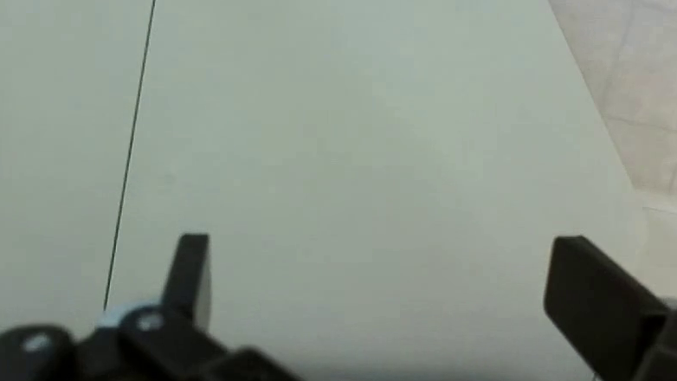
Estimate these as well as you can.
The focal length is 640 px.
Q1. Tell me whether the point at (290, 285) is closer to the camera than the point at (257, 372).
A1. No

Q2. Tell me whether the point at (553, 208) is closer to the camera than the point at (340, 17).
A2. No

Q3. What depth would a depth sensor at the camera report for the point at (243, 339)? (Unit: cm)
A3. It's 53.2 centimetres away.

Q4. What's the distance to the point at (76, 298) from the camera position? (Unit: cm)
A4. Approximately 48.7 centimetres.

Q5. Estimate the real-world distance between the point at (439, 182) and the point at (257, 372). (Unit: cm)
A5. Just about 45.0 centimetres.

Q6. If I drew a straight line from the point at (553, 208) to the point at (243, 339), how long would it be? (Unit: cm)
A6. Best guess: 28.5 centimetres.

